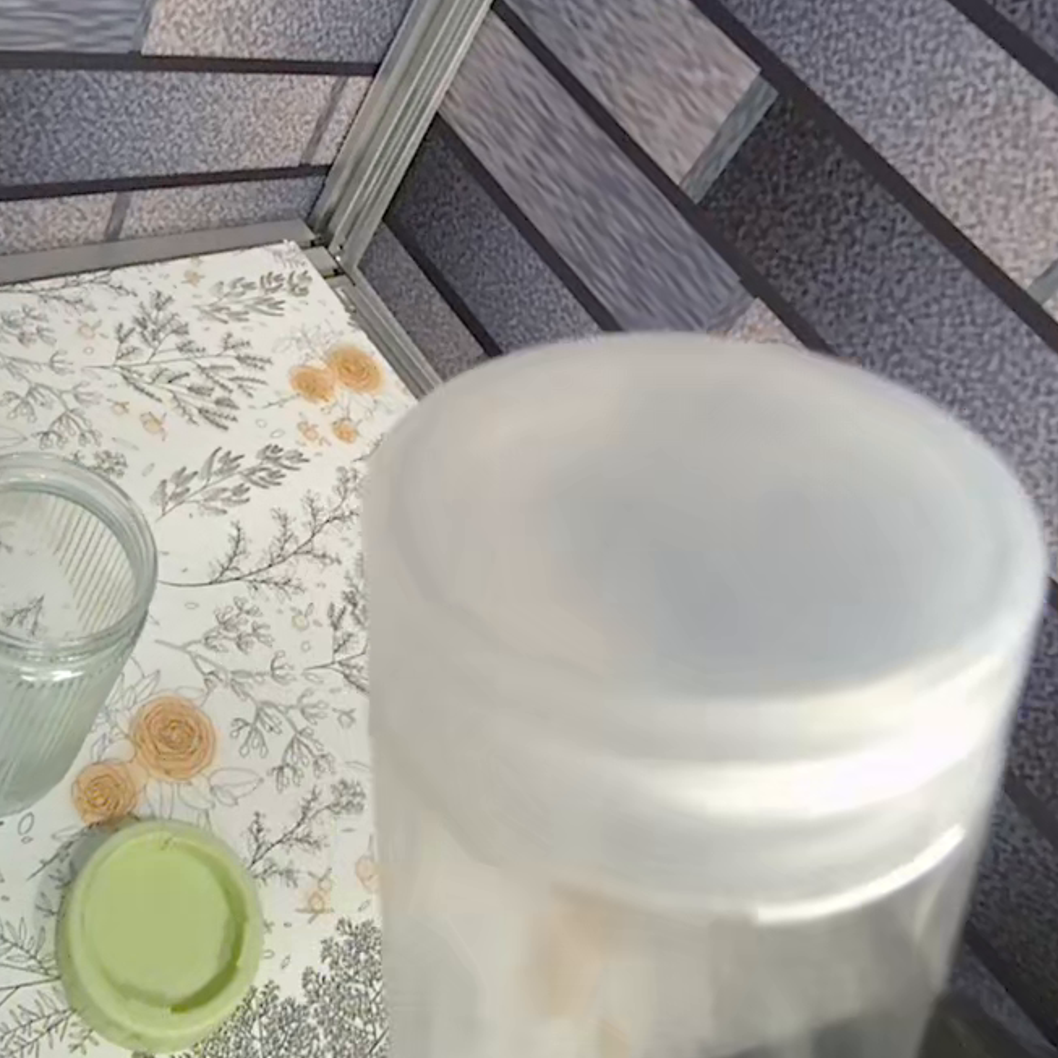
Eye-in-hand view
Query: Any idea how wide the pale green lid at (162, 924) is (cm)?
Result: approximately 7.9 cm
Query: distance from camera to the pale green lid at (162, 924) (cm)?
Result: approximately 43.1 cm
